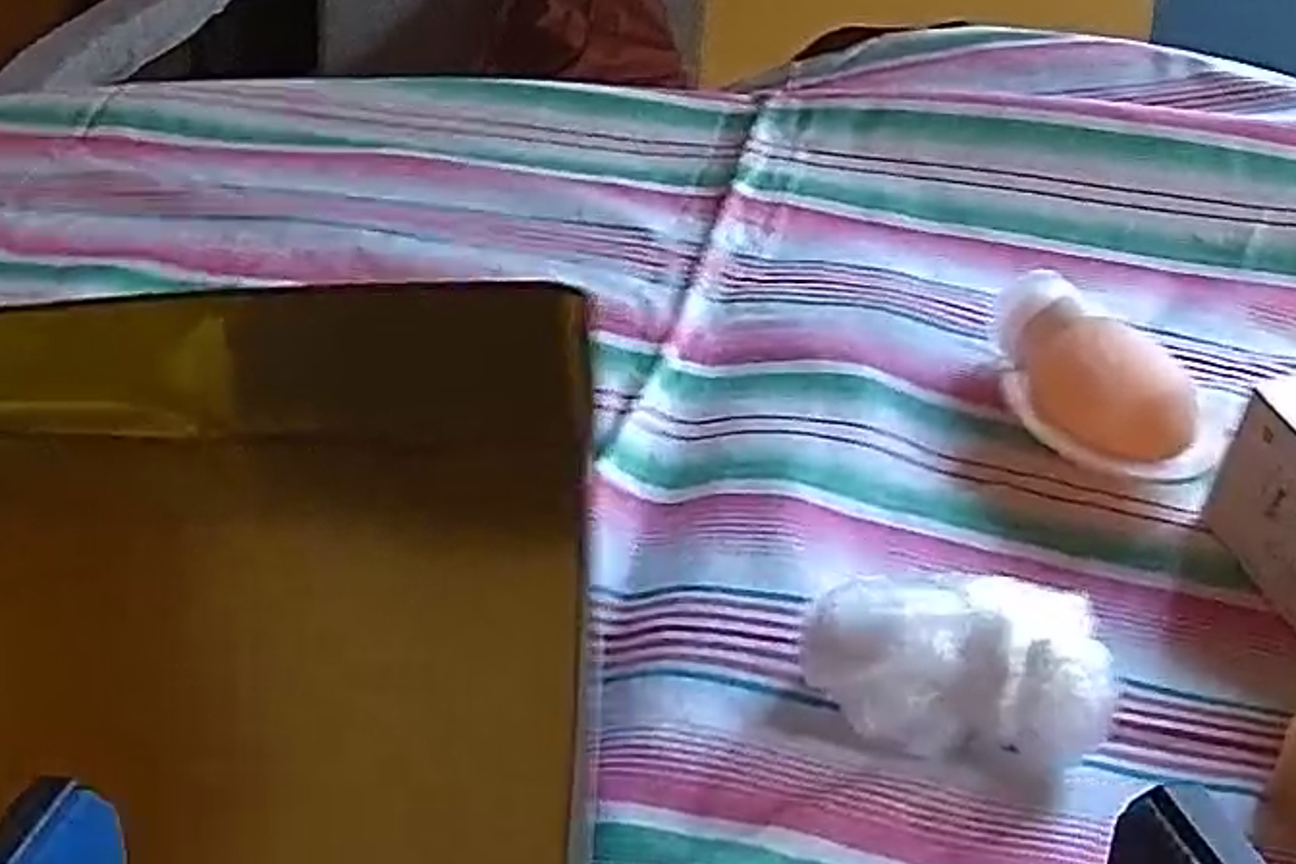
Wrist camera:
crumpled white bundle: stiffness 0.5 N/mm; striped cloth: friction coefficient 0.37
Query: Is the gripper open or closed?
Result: It is open
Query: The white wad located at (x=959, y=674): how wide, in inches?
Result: 1.8
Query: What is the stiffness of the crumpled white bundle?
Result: 0.5 N/mm
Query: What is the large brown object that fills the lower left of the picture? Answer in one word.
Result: Box
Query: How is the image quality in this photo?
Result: The photo is somewhat blurry, with soft detail and uneven light.
